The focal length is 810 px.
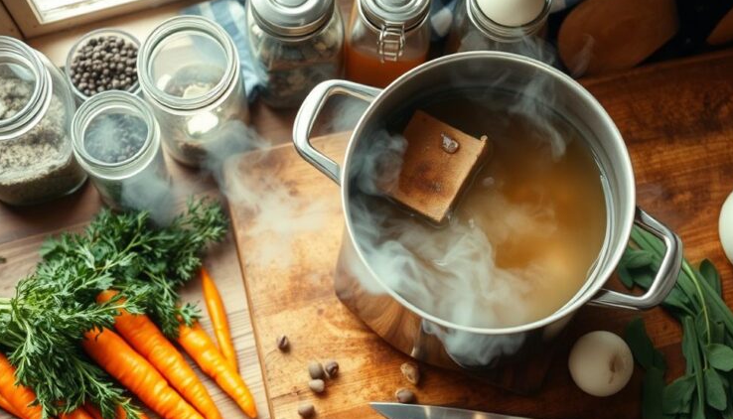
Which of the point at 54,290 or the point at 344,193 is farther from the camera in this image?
the point at 54,290

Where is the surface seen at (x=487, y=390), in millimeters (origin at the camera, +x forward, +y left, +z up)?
(1050, -157, -236)

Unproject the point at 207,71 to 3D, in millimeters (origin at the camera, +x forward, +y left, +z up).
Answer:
(1173, 232, 200)

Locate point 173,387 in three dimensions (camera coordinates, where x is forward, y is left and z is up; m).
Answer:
(1.14, 0.27, -0.25)

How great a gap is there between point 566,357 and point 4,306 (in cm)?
75

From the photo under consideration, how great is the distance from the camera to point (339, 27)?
114 centimetres

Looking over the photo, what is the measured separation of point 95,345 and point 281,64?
0.46 metres

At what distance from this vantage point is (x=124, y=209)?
1.15 metres

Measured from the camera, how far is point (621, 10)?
114 cm

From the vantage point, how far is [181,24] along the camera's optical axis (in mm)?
1109

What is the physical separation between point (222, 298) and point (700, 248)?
0.68 m

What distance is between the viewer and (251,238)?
1105mm

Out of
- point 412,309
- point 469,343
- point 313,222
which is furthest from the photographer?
point 313,222

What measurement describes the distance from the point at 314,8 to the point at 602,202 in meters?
0.43

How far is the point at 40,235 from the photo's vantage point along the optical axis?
1168 mm

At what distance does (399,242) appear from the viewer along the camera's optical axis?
943mm

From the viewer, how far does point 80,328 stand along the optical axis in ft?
3.41

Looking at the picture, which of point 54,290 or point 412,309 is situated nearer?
point 412,309

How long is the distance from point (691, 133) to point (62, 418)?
0.96 metres

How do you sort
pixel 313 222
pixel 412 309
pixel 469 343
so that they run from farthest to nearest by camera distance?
pixel 313 222 > pixel 469 343 > pixel 412 309

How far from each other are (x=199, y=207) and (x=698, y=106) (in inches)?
28.7

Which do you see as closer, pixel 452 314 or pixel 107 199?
pixel 452 314

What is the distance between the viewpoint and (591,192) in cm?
96
